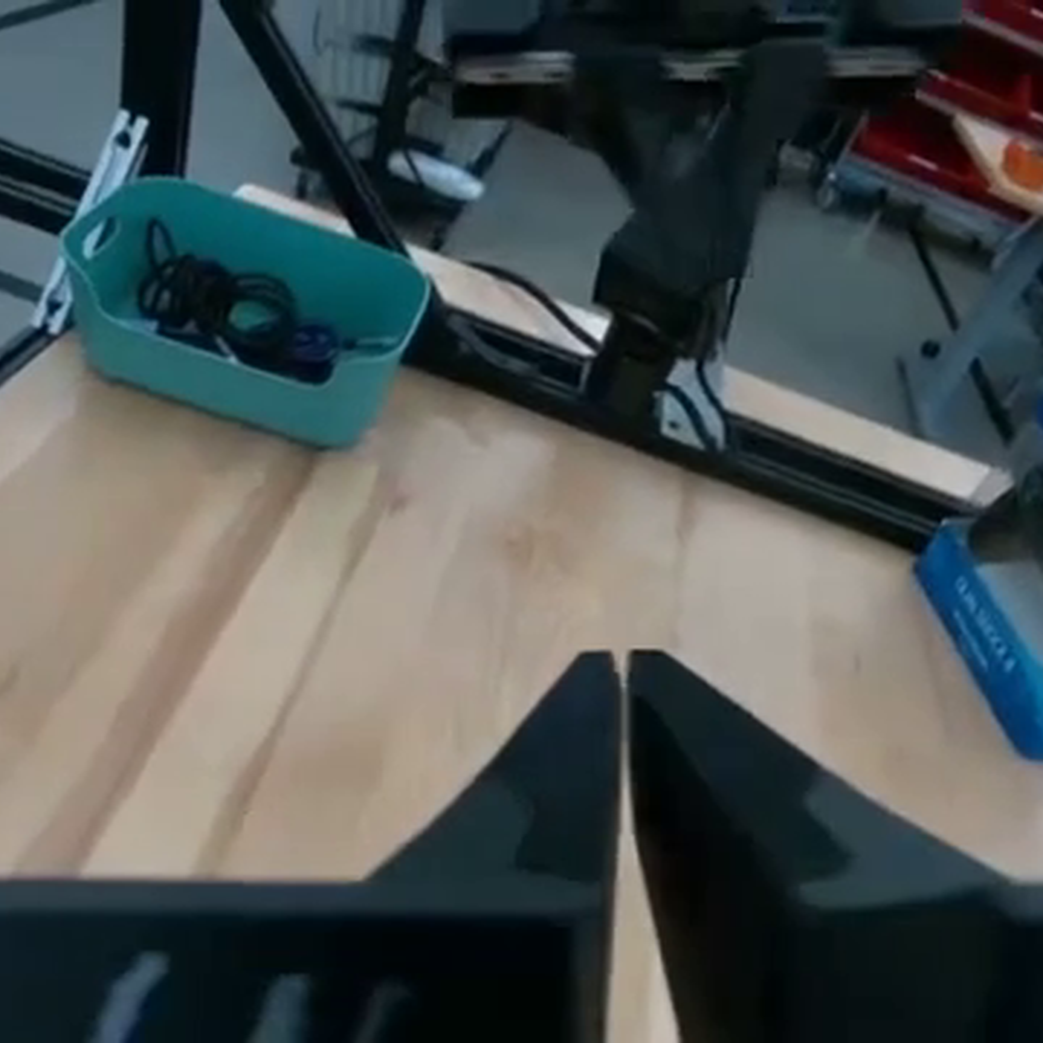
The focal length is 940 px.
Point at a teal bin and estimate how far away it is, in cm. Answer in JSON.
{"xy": [357, 285], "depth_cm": 61.2}
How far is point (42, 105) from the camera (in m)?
2.447
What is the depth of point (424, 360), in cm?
66.1
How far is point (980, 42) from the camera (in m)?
3.335
